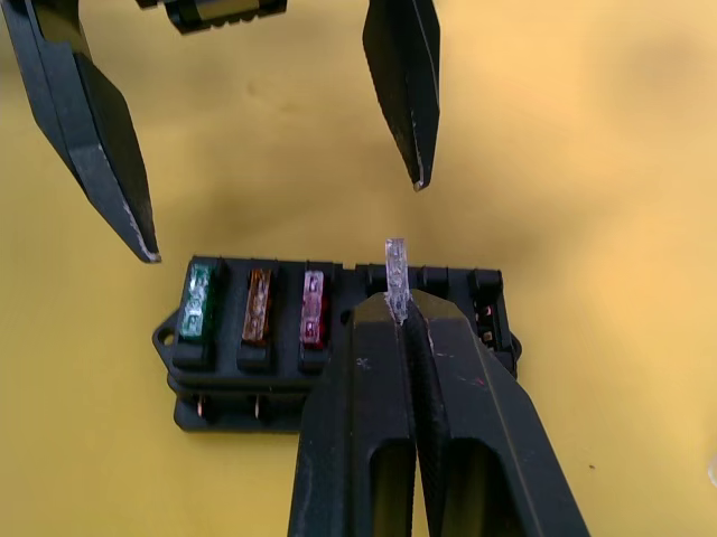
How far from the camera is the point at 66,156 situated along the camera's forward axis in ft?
0.316

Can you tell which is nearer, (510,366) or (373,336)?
(373,336)

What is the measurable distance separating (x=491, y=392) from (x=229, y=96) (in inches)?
6.71

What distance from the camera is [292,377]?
0.120 m

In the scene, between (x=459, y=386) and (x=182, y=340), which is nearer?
(x=459, y=386)

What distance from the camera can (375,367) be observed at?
6.6 centimetres

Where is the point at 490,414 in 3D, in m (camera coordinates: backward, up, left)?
(-0.061, -0.021, -0.019)

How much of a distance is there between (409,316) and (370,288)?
4.8cm

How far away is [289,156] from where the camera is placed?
17.6 cm

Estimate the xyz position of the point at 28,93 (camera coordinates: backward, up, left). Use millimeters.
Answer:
(-94, 38, 71)

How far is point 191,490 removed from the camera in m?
0.120

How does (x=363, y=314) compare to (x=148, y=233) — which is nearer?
(x=363, y=314)

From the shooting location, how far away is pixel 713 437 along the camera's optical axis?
0.465 feet

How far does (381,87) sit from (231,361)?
9.3 cm

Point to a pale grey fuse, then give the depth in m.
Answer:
(396, 266), 0.096 m

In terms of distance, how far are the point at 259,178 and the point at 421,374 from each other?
12.2 cm

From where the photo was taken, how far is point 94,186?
98mm

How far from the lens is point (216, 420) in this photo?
12.7 cm
